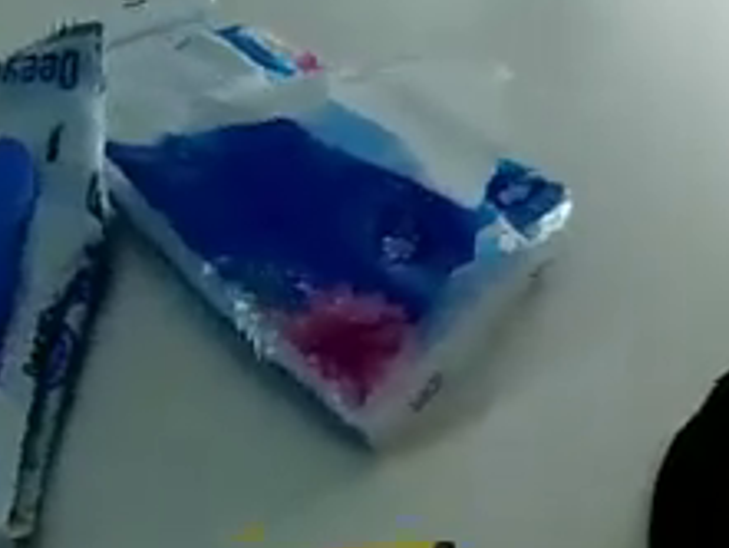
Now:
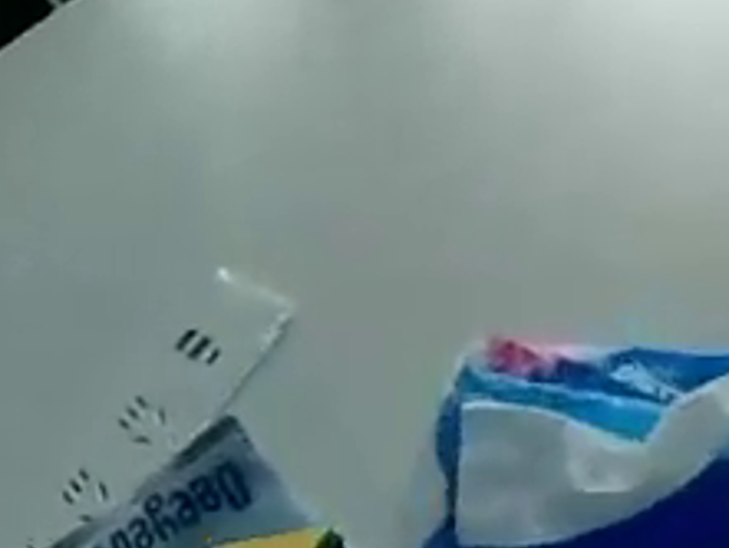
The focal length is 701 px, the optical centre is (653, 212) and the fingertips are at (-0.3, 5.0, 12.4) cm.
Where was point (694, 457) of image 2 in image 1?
[278, 107]
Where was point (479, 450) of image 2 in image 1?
[187, 62]
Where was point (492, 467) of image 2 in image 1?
[184, 74]
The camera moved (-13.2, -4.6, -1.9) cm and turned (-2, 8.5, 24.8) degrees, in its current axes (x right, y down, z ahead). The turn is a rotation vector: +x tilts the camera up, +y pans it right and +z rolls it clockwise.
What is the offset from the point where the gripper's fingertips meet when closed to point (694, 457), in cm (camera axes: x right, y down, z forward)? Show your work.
Match in image 1: (278, 107)
Lens distortion: significant, but it mostly cancels in the depth
Corrected for the turn = (278, 107) rotated by (2, -8.5, -24.8) degrees = (117, 279)
Disparity in x = 117 − 694 = -577 px
Pixels from centre = 117 − 653 = -536 px
Depth = (focal length × move right − pixels from centre × move ahead) / disparity = (701 × (-13.2) − (-536) × (-1.9)) / (-577) = (-9253.2 − 1018.4) / (-577) = -10271.6 / (-577) = 17.8 cm
Right of the camera ≈ 1.1 cm
Down from the camera ≈ 6.5 cm
From the fingertips = (right, down, depth) − fingertips = (1.1, 6.5, 17.8) − (-0.3, 5.0, 12.4) = (1.4, 1.5, 5.4) cm
Would the fingertips close on that exact spot? no
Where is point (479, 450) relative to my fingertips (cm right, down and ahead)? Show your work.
Match in image 1: (187, 62)
Lens distortion: too large to triangulate
Estimated depth ≈ 17.6 cm
Right of the camera ≈ -4.6 cm
Down from the camera ≈ 6.3 cm
From the fingertips = (right, down, depth) − fingertips = (-4.6, 6.3, 17.6) − (-0.3, 5.0, 12.4) = (-4.3, 1.3, 5.2) cm
Would the fingertips close on that exact spot? no
